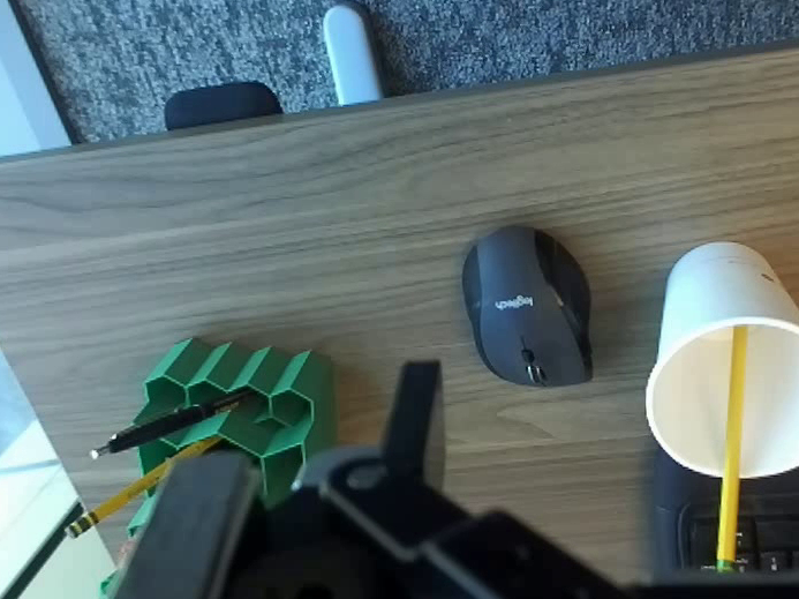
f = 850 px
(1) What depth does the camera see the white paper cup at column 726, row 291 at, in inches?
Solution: 15.9 inches, roughly.
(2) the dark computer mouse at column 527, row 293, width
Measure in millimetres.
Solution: About 69 millimetres.
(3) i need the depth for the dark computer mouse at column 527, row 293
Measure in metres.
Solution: Roughly 0.452 metres.
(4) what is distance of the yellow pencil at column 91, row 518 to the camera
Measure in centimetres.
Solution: Depth: 44.8 centimetres.
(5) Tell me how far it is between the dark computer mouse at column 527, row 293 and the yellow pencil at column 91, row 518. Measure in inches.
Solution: They're about 10.2 inches apart.
